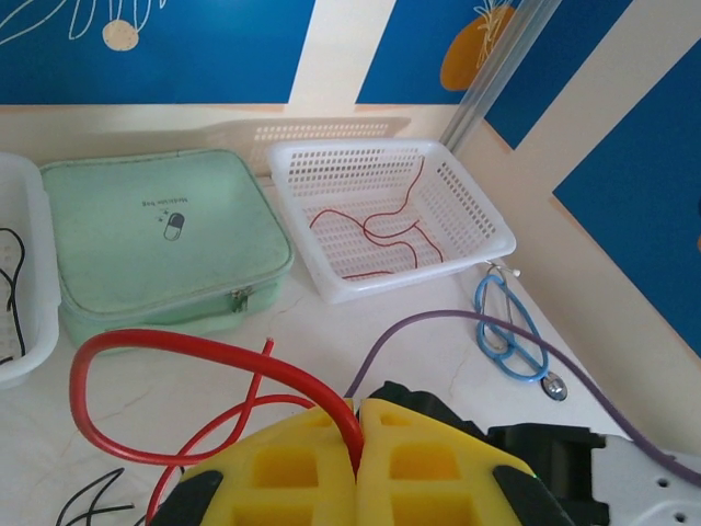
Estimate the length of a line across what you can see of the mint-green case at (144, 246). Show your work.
Physical size ≈ 24.0 cm
Edge pixels: (57, 254), (284, 234)
Size in the image = sqrt((284 - 57)^2 + (254 - 234)^2) = 228 px
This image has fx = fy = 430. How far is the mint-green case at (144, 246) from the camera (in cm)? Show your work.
Depth = focal length * physical size / size in the image = 430 * 24.0 / 228 = 45.3 cm
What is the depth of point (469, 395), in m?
0.603
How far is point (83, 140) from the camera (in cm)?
54.8
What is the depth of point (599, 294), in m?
0.731
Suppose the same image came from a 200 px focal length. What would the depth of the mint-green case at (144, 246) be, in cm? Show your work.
Depth = focal length * physical size / size in the image = 200 * 24.0 / 228 = 21.1 cm
